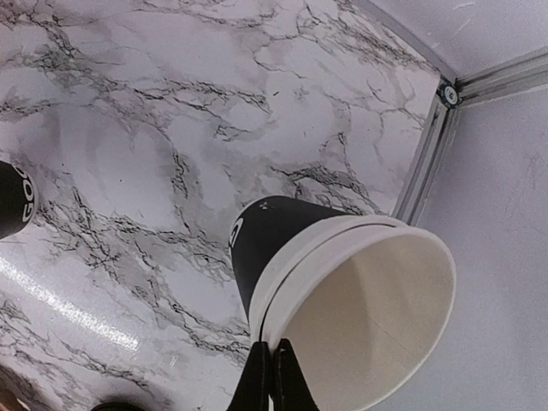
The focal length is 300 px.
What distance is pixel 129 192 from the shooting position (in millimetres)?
247

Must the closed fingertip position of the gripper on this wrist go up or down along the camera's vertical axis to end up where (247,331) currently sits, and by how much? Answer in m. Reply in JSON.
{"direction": "down", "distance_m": 0.075}

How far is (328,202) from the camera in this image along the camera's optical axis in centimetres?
28.8

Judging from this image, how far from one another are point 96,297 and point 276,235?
215mm

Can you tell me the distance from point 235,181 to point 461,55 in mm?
342

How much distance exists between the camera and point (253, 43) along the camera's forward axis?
0.266 meters

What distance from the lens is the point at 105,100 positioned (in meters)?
0.239

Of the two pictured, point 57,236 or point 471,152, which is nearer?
point 57,236

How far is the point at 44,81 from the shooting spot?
22.2 centimetres

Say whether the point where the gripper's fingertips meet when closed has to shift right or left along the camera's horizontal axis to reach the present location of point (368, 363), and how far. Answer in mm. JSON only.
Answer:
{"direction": "right", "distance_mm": 50}

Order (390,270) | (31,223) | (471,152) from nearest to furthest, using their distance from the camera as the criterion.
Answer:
(390,270), (31,223), (471,152)

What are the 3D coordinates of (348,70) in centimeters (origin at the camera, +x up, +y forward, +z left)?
(14.3, 28.9, -8.7)

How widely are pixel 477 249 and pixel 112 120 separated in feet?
1.255

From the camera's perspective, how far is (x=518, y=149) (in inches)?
9.53

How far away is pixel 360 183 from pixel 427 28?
0.235m

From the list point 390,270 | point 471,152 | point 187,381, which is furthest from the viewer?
point 471,152

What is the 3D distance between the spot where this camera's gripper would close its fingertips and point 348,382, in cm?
5.6

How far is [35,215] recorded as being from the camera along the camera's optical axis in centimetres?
22.6

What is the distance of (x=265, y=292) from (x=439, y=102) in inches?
14.13

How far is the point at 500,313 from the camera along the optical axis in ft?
0.633

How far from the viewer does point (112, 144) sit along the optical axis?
24.2cm

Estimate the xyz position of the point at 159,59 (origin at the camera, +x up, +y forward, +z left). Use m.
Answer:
(0.138, 0.248, 0.103)

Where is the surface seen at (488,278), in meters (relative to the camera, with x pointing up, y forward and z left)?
(-0.072, 0.223, -0.213)

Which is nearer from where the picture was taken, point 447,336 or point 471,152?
point 447,336

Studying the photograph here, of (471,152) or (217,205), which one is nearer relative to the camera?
(217,205)

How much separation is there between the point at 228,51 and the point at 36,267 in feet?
0.942

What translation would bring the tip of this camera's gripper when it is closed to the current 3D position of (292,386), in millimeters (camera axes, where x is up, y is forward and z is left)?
(5, -28, -5)
